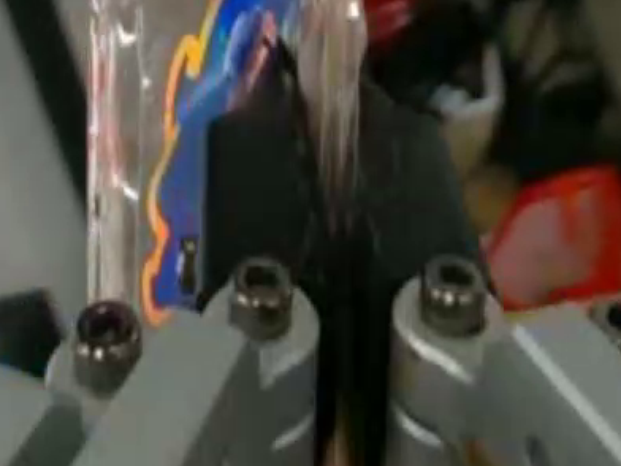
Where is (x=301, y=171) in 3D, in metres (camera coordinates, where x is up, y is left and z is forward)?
(0.007, 0.002, 0.112)

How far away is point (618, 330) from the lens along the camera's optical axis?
9.2 centimetres

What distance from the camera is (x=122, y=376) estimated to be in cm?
9.0

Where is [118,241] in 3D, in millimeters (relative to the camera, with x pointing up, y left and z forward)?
(-1, 39, 154)

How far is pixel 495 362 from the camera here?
0.284 ft

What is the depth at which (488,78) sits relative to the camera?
2.355 m

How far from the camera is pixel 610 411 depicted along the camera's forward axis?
7.6 centimetres

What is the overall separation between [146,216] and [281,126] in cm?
4.1

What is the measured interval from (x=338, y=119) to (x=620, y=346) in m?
0.047

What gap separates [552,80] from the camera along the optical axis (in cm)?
243.4

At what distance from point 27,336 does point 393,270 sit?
71.5 centimetres

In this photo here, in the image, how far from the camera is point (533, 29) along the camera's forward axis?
105.31 inches

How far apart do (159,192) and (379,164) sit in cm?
4.9

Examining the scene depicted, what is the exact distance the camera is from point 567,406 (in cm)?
7.7

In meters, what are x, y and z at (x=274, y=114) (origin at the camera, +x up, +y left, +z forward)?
(0.014, 0.006, 0.120)

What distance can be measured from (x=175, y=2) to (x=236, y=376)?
0.261ft

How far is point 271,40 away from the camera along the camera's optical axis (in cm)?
13.1
